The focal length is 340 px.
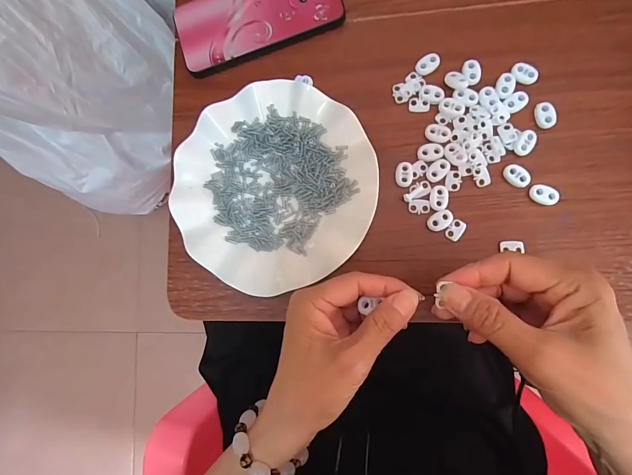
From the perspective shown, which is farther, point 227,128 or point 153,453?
point 153,453

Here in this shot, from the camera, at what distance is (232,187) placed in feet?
1.072

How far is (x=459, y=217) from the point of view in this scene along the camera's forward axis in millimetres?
300

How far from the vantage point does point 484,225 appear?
0.298 meters

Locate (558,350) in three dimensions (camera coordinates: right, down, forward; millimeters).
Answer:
(127, 59, 178)

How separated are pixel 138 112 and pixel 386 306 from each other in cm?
56.8

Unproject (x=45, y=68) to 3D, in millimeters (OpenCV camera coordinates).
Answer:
(-363, -226, 455)

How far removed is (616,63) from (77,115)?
2.150 feet

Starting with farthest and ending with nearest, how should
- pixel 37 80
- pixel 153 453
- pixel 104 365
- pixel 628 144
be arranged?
pixel 104 365 > pixel 37 80 > pixel 153 453 > pixel 628 144

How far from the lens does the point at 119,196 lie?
64.9 cm

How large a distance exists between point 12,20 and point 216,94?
0.302 metres

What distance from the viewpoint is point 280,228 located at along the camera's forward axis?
12.51 inches

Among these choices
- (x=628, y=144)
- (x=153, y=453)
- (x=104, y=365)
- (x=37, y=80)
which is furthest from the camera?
(x=104, y=365)

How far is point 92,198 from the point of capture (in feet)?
2.177

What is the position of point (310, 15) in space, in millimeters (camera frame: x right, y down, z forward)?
(-5, -215, 329)

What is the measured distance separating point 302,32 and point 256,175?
0.485 feet

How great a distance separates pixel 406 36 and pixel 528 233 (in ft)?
0.709

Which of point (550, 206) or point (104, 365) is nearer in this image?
point (550, 206)

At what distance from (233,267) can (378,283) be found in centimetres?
14.1

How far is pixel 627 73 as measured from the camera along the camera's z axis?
29.6cm

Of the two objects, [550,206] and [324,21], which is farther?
[324,21]

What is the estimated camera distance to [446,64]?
31.4 cm

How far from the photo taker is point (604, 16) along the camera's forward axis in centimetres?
30.0
